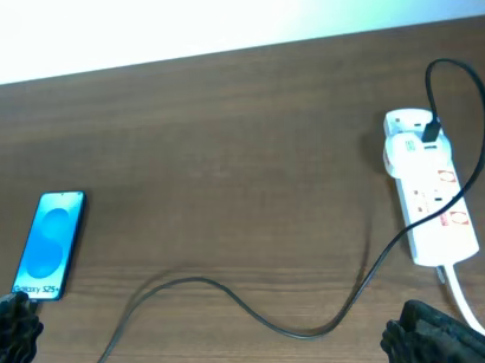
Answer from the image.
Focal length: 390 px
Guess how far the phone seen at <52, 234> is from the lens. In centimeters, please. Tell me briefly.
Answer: Somewhere near 54.0 centimetres.
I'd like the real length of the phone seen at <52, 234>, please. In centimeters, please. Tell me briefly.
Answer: 15.6 centimetres or so.
